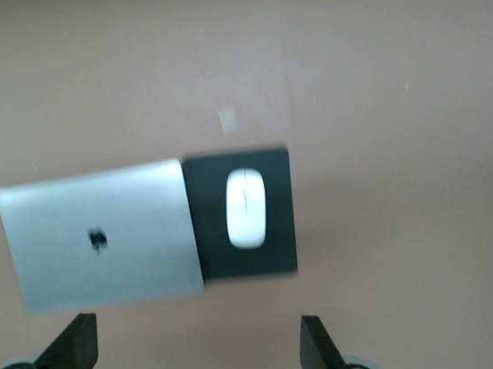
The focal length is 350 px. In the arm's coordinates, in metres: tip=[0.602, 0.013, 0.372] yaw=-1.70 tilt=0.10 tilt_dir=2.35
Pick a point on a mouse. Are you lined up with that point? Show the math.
Mouse: pixel (245, 182)
Spot straight below the gripper: (230, 191)
Offset right in the picture: about 0.024 m
Offset up in the picture: about 0.015 m
Picture right, in the arm's axes = (cos(yaw), sin(yaw)) = (cos(-1.70), sin(-1.70)) = (-0.129, -0.992)
Picture up, in the arm's axes = (-sin(yaw), cos(yaw)) = (0.992, -0.129)
Move = offset right * picture right + offset up * picture up = 0.024 * (-0.129, -0.992) + 0.015 * (0.992, -0.129) = (0.012, -0.026) m
Goal = tip + move = (0.602, 0.013) + (0.012, -0.026) = (0.614, -0.013) m
Length of the move = sqrt(0.012^2 + (-0.026)^2) = 0.029 m
Lined up (within 0.02 m)? 0.029 >= 0.02, so no
